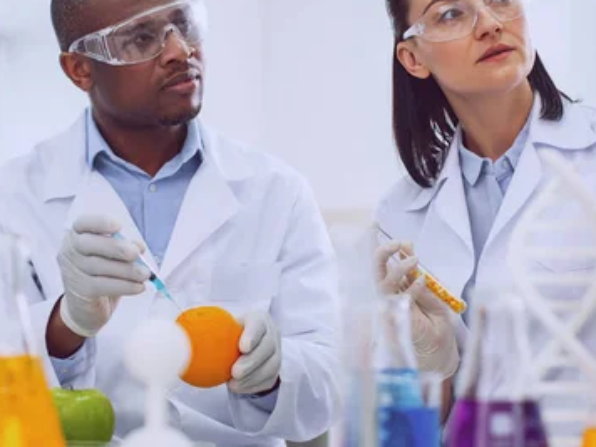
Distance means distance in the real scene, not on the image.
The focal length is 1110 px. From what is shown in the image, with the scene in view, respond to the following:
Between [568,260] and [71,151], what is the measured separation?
1004 mm

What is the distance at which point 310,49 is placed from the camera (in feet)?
19.7

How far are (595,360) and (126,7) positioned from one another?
1505 millimetres

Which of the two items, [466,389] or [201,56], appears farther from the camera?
[201,56]

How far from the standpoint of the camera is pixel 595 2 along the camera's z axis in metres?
5.30

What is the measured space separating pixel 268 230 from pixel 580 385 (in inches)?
47.2

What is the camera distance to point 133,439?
0.82 metres

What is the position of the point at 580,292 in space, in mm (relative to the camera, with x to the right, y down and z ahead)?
(241, 59, 953)

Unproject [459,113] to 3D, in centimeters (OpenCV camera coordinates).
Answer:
(28, -19, 194)

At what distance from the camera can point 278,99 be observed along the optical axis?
6059 millimetres

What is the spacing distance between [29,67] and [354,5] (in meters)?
1.88

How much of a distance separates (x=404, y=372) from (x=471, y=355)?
58 mm

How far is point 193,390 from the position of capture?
5.66 ft

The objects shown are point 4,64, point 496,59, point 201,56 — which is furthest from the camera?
point 4,64

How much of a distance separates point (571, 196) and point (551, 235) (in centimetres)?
63

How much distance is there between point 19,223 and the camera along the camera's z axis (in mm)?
1972

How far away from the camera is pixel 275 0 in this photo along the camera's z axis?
6130mm

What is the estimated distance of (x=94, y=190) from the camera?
1965mm

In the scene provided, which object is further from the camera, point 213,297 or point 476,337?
point 213,297

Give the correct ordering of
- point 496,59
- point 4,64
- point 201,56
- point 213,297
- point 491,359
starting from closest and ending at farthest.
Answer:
point 491,359
point 213,297
point 496,59
point 201,56
point 4,64

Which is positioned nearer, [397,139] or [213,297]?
[213,297]

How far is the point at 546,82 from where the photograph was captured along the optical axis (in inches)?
73.7

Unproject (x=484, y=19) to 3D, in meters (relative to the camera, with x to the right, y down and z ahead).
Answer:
(0.30, -0.33, 1.77)
